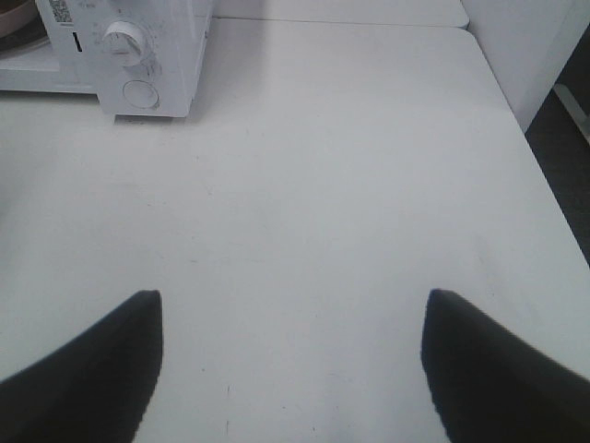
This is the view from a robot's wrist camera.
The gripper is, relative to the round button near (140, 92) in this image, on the right.
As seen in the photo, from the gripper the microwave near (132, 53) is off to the left.
